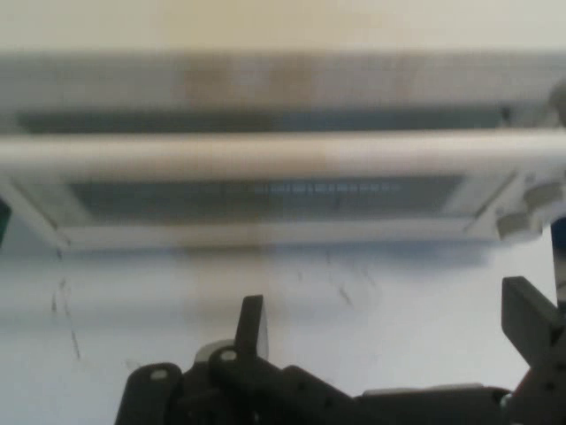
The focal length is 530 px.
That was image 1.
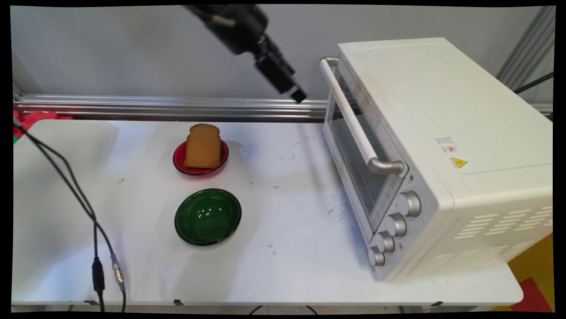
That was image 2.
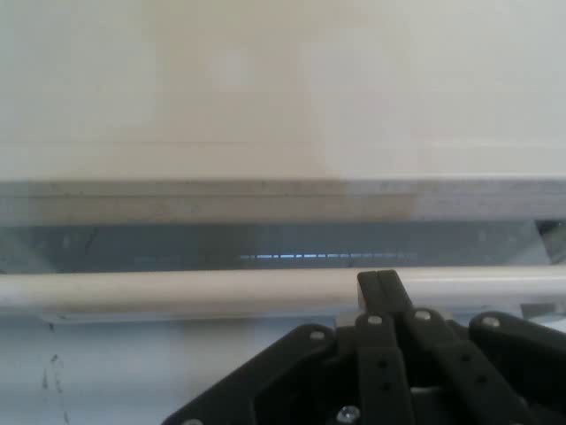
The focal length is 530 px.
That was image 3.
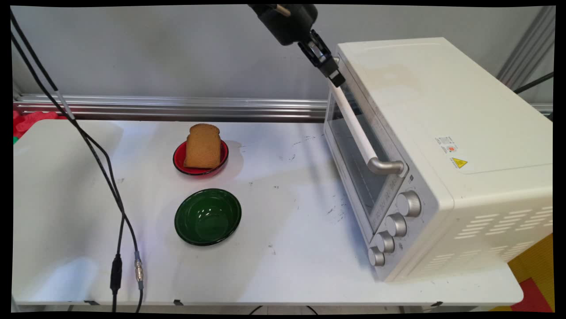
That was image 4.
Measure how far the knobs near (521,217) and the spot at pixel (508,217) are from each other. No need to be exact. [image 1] The actual distance between the knobs near (521,217) and the spot at pixel (508,217) is close to 15 mm.
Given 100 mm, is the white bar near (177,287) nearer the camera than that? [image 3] no
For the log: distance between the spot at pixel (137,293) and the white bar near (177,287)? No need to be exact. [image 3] In the real scene, the spot at pixel (137,293) and the white bar near (177,287) are separated by 19 mm, point to point.
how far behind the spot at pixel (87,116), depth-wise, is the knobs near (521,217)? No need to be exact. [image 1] The range offset of the knobs near (521,217) beyond the spot at pixel (87,116) is 138 mm.
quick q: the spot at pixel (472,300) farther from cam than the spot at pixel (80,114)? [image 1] yes
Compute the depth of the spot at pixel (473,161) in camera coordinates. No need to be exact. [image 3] As far as I can tell, the spot at pixel (473,161) is 284 mm from the camera.
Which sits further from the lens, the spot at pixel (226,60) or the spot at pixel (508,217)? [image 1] Comparing the spot at pixel (226,60) and the spot at pixel (508,217), the more distant object is the spot at pixel (508,217).
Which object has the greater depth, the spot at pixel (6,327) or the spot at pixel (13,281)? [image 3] As for the spot at pixel (6,327) and the spot at pixel (13,281), the farther away is the spot at pixel (6,327).
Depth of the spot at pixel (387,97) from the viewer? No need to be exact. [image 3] Relative to the camera, the spot at pixel (387,97) sits at a depth of 299 mm.
